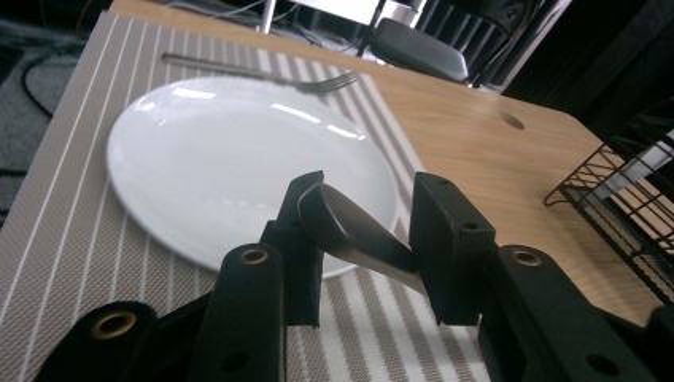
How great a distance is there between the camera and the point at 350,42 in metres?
2.186

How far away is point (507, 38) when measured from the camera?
104.4 centimetres

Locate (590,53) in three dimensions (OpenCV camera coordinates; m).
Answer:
(1.001, -0.545, 1.352)

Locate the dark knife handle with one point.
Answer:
[350, 231]

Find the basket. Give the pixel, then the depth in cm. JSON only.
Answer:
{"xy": [628, 198], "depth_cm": 49.3}

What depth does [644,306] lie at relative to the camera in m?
0.321

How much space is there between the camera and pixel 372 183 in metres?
0.282

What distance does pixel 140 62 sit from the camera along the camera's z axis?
0.308 m

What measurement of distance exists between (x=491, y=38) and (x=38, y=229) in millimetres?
2649

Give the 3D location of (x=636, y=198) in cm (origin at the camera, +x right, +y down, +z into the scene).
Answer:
(43.9, 1.0, 50.1)

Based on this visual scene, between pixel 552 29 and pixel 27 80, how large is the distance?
1.820 metres

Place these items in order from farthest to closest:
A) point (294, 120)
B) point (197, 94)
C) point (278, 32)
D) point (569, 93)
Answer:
1. point (278, 32)
2. point (569, 93)
3. point (294, 120)
4. point (197, 94)

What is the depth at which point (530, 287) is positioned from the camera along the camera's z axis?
2.41 inches

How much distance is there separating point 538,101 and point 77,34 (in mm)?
1885

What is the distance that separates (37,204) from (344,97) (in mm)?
295

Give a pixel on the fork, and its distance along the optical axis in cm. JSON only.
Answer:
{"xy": [263, 72], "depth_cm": 36.5}

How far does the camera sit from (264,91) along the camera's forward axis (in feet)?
1.023

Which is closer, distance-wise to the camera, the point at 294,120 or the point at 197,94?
the point at 197,94

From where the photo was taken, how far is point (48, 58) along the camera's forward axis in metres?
1.143

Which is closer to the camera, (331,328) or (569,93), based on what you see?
(331,328)
